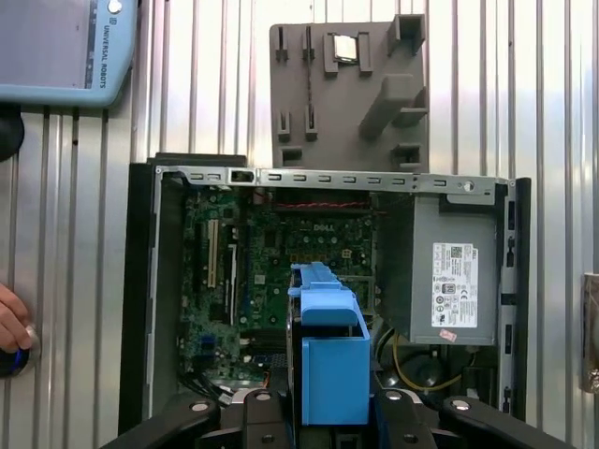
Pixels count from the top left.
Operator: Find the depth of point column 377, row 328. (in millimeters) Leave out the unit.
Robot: 489
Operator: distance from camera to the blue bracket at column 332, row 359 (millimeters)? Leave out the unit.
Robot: 114
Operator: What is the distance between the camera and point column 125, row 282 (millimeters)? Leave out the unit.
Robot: 323
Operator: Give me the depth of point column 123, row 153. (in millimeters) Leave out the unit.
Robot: 502
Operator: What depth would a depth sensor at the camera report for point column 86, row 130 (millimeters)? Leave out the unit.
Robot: 503
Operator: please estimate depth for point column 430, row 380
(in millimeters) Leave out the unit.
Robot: 485
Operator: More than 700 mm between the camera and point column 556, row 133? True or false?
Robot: False.
